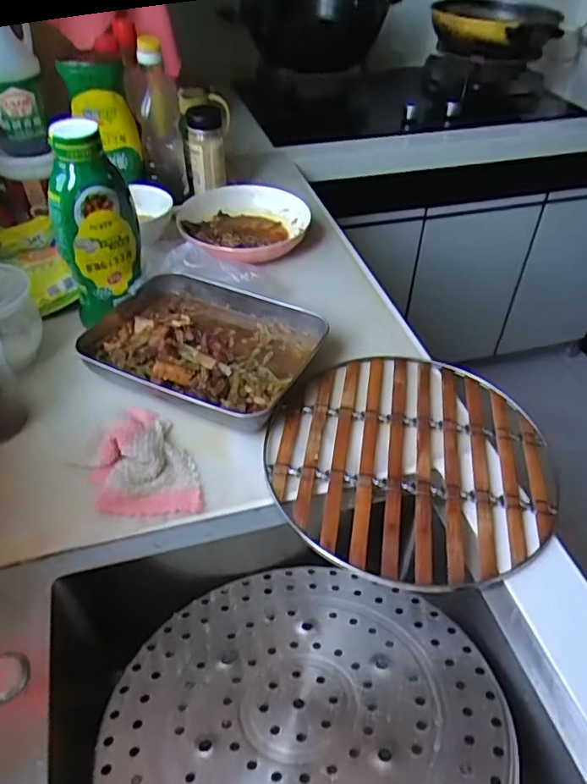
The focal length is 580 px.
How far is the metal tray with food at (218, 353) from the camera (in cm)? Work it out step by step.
Endpoints: (76, 350), (328, 329)
Physical span ≈ 30.8 cm
Apparent span = √((328 − 76)² + (350 − 329)²) = 253 px
Depth = focal length × physical span ÷ apparent span = 580 × 30.8 ÷ 253 = 70.6 cm
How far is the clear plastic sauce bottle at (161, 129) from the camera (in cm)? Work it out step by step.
Endpoints: (143, 33), (178, 203)
Physical span ≈ 27.3 cm
Apparent span = √((178 − 143)² + (203 − 33)²) = 174 px
Depth = focal length × physical span ÷ apparent span = 580 × 27.3 ÷ 174 = 91.0 cm
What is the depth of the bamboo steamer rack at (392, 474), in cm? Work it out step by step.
Endpoints: (264, 470), (552, 472)
Physical span ≈ 30.6 cm
Apparent span = √((552 − 264)² + (472 − 470)²) = 288 px
Depth = focal length × physical span ÷ apparent span = 580 × 30.6 ÷ 288 = 61.6 cm
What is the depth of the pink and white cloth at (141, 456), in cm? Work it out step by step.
Endpoints: (91, 473), (199, 473)
Physical span ≈ 10.8 cm
Apparent span = 199 − 91 = 108 px
Depth = focal length × physical span ÷ apparent span = 580 × 10.8 ÷ 108 = 58.0 cm
